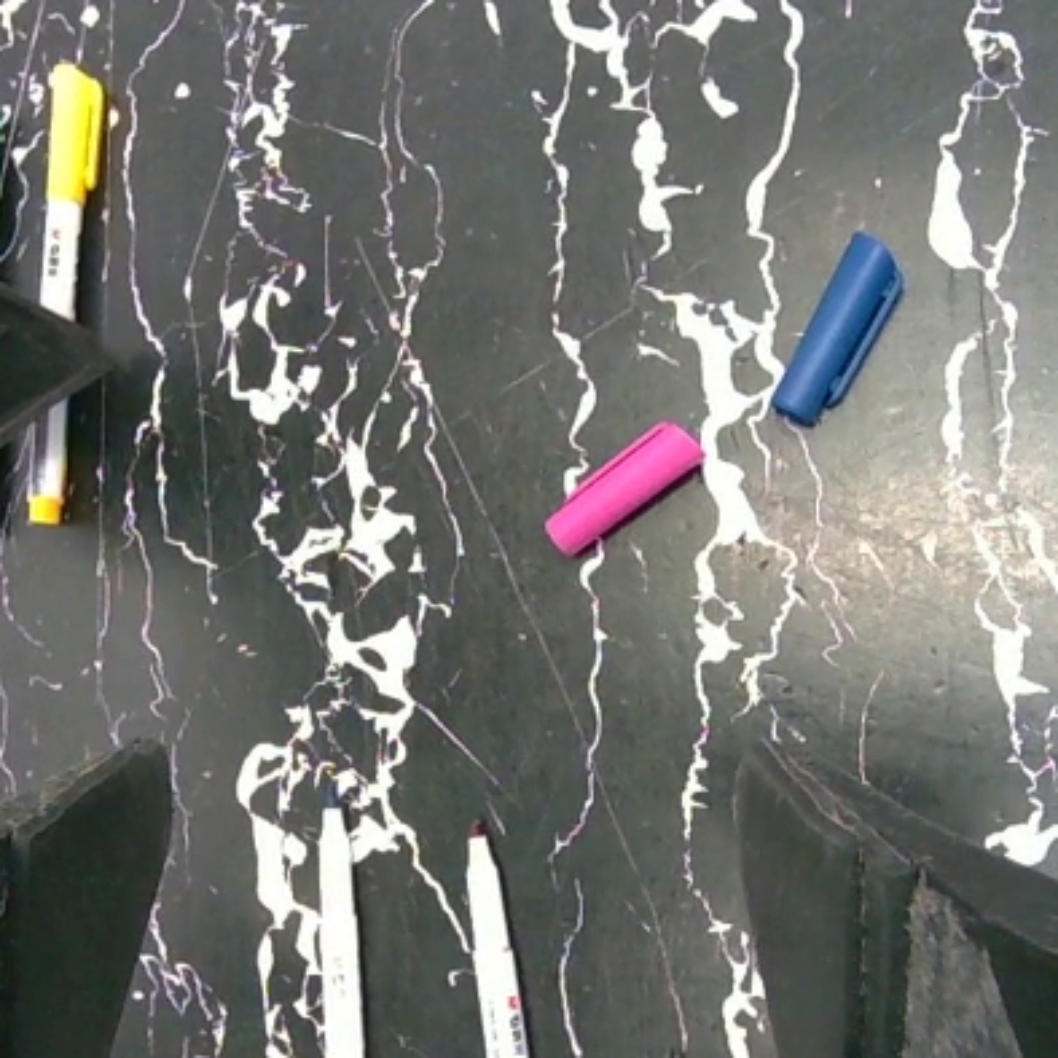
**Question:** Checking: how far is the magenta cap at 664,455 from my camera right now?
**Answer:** Depth: 0.249 meters.

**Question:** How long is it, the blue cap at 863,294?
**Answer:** Probably 0.041 meters.

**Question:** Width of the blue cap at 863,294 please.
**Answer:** Maybe 0.015 meters.

